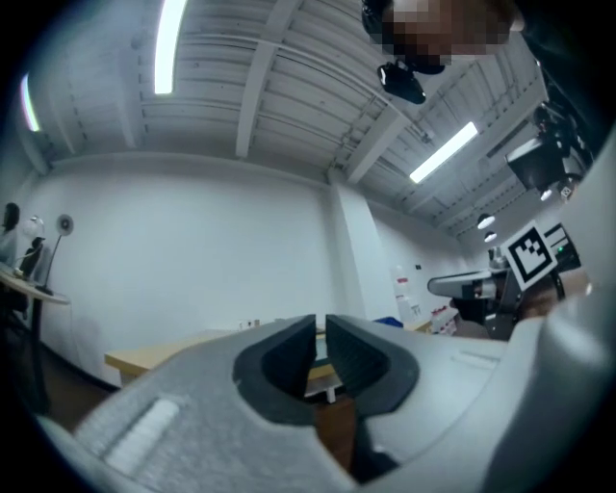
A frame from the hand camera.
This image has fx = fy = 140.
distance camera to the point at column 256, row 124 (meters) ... 1.44
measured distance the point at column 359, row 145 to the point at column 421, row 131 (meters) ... 0.96
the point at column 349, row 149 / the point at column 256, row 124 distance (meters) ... 1.34
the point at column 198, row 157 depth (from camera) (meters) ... 1.36
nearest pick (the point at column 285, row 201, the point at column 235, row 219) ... point at column 235, row 219
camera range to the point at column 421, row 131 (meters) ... 1.46
